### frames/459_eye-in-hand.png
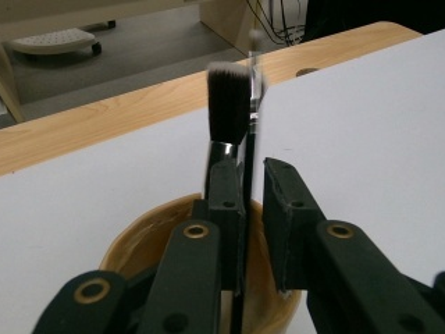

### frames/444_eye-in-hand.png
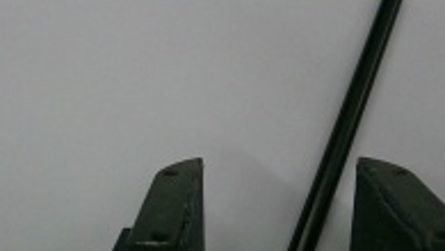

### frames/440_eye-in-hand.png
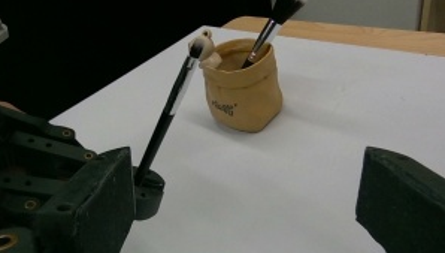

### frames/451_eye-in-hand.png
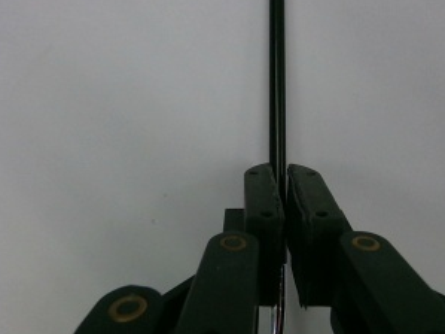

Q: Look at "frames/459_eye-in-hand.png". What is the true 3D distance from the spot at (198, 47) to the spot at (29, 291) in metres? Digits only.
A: 1.717
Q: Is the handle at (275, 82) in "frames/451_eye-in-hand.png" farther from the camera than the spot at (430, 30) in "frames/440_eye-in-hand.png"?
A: No
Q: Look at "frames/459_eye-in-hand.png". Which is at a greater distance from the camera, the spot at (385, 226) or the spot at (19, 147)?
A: spot at (19, 147)
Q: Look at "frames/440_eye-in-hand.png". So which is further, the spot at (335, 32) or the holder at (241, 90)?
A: spot at (335, 32)
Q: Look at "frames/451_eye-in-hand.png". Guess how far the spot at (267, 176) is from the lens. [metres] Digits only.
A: 0.090
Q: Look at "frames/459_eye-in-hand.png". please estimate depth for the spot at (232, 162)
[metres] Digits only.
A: 0.098
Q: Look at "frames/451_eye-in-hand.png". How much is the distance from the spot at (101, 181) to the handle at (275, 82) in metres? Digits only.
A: 0.074
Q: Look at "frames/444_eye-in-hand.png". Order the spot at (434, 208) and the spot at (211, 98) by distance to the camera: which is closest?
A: spot at (434, 208)
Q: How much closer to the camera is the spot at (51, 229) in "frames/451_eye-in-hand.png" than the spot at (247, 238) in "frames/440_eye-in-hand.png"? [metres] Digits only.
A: 0.128
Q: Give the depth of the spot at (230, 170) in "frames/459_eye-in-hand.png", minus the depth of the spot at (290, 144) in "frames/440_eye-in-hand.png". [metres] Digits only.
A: -0.231
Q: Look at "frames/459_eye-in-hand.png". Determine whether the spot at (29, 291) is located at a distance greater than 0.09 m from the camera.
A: Yes
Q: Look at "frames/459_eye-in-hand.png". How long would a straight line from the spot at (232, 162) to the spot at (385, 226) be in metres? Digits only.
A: 0.169
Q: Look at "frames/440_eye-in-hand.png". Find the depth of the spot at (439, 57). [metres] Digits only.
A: 0.372
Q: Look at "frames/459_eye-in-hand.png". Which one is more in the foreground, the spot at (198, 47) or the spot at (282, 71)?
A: spot at (282, 71)
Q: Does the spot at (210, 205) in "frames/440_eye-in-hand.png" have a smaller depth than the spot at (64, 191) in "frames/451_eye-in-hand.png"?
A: No
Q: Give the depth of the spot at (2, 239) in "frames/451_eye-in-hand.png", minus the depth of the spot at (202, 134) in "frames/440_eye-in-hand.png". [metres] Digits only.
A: -0.251
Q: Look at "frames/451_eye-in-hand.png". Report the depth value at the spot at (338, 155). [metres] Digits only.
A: 0.116
